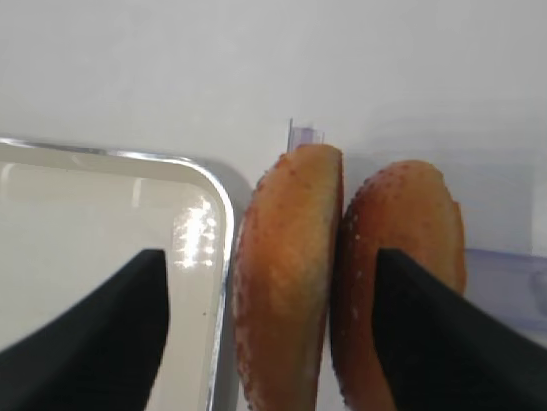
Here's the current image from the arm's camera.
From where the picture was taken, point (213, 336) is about 23.6cm away.
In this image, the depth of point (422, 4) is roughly 22.8cm.
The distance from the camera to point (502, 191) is 22.5cm.
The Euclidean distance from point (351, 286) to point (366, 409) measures 3.6cm.
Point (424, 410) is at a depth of 9.2cm.
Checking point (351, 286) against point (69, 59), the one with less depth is point (351, 286).
